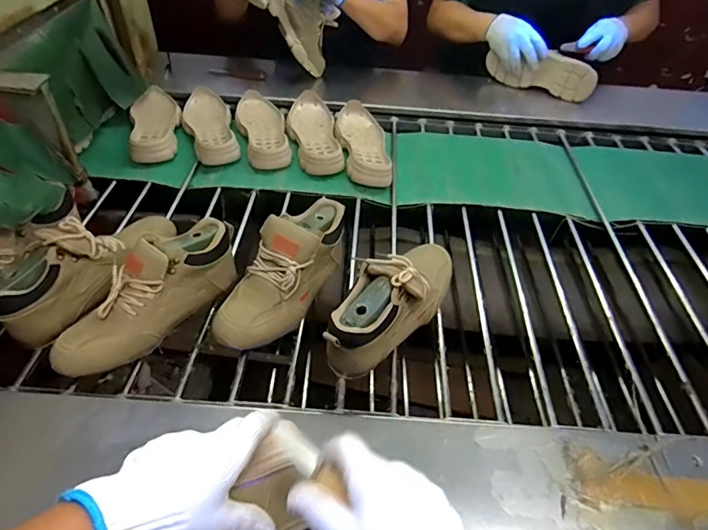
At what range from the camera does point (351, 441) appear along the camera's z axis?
38.1 cm

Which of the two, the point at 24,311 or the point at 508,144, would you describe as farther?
the point at 508,144

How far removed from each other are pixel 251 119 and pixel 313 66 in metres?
0.241

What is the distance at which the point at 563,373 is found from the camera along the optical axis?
1024 millimetres

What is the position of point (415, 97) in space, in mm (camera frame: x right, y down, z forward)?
(175, -477, 1311)

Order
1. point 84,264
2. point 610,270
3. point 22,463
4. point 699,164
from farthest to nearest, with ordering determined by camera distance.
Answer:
1. point 610,270
2. point 699,164
3. point 84,264
4. point 22,463

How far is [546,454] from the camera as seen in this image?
53.5cm

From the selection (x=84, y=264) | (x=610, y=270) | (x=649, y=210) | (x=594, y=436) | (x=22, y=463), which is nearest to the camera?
(x=22, y=463)

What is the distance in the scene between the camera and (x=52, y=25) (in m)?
0.842

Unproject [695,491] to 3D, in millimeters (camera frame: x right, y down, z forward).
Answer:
(371, 247, 502)

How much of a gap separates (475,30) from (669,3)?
154.0cm

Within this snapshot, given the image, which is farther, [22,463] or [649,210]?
[649,210]

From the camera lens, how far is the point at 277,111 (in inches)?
42.05

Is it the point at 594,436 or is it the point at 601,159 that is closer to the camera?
the point at 594,436

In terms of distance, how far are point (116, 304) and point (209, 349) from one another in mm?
302

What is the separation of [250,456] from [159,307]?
0.283 m

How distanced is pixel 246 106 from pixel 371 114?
29.4 centimetres

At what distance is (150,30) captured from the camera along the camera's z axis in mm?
1188

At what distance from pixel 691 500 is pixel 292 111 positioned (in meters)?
0.978

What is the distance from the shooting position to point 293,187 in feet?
2.998

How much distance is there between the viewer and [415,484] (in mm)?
359

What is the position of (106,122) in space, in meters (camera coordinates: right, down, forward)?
(-0.546, -0.314, 1.015)

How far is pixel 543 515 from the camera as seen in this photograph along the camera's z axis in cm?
48.8
